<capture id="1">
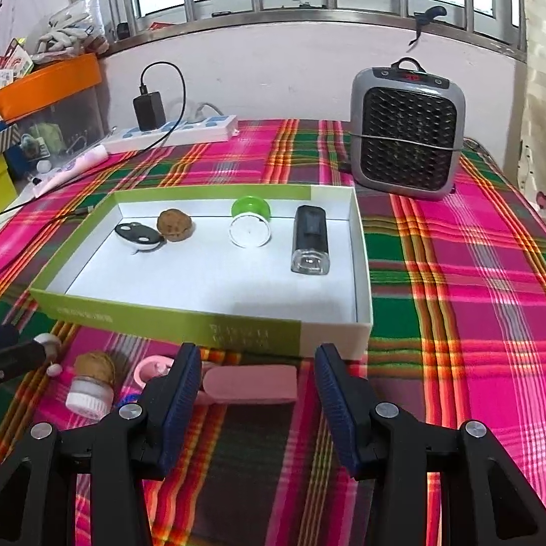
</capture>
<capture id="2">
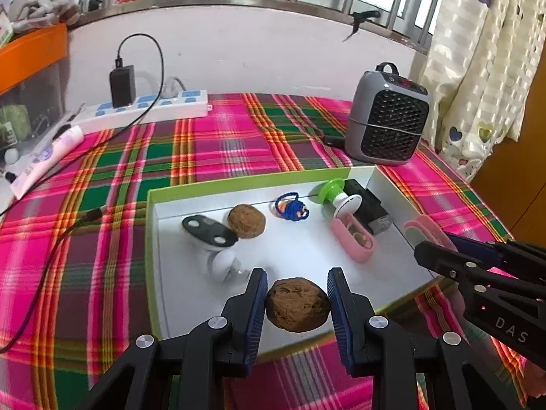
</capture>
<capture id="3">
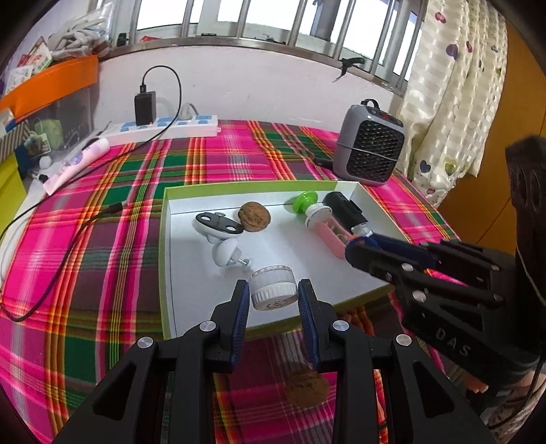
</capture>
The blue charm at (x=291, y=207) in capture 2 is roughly 2.6 cm across.
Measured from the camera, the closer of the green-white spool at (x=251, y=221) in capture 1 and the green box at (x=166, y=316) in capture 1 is the green box.
